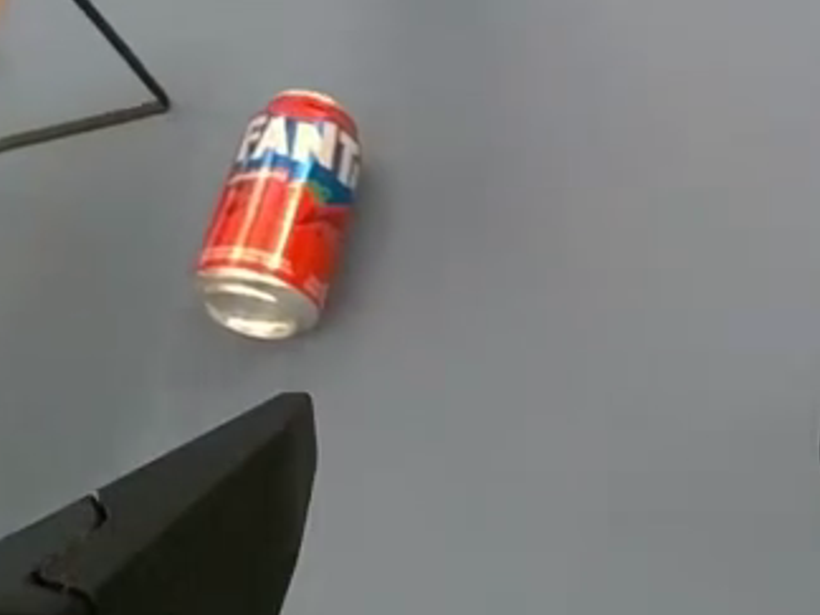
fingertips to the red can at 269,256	29.7 centimetres
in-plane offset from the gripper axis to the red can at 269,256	left: 11.5 centimetres, then down: 6.2 centimetres
